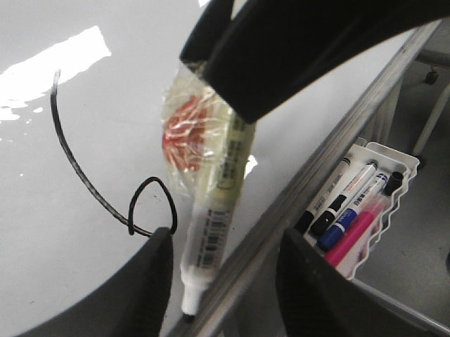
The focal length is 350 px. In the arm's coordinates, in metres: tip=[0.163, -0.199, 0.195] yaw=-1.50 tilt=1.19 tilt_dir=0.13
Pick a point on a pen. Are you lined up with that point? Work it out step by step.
Pen: at (355, 185)
Going straight down, the gripper lands at: (225, 258)
Gap right in the picture ≈ 0.146 m
Gap up in the picture ≈ 0.251 m
Picture right, in the arm's axes = (cos(yaw), sin(yaw)) = (cos(-1.50), sin(-1.50)) = (0.071, -0.997)
Picture up, in the arm's axes = (-sin(yaw), cos(yaw)) = (0.997, 0.071)
Move = gap right * picture right + gap up * picture up = 0.146 * (0.071, -0.997) + 0.251 * (0.997, 0.071) = (0.261, -0.128) m
Goal = tip + move = (0.163, -0.199) + (0.261, -0.128) = (0.424, -0.327) m
Length of the move = sqrt(0.261^2 + (-0.128)^2) = 0.291 m
Lined up (within 0.02 m)? 0.291 >= 0.02, so no
